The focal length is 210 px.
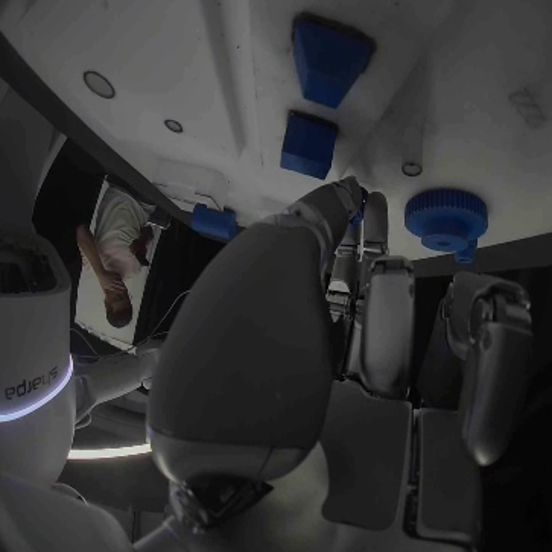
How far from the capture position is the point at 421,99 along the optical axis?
0.054 meters

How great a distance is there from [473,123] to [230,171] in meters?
0.170

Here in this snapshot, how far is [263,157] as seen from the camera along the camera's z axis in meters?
0.117

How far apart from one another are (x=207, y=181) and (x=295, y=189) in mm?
80

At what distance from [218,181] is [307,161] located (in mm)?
125

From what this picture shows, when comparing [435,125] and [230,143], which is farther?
[230,143]

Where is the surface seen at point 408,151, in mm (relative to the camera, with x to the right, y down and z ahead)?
(54, -41, 68)

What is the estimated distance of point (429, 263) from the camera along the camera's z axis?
0.246m

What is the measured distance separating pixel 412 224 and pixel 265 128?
0.365 feet

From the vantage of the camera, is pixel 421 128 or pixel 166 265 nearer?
pixel 421 128

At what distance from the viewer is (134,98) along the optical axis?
0.084 m

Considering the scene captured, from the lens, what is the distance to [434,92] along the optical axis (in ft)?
0.158

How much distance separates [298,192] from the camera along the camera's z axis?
16.8cm

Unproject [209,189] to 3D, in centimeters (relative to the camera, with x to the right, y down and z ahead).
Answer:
(-6.1, -6.1, 17.5)

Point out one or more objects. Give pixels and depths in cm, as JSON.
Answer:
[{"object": "blue gear", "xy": [446, 215], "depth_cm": 9.7}]

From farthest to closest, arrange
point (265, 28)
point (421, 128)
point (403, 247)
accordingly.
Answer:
point (403, 247) → point (421, 128) → point (265, 28)

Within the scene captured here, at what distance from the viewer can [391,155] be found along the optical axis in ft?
0.294

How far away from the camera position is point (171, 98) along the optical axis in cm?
8.3
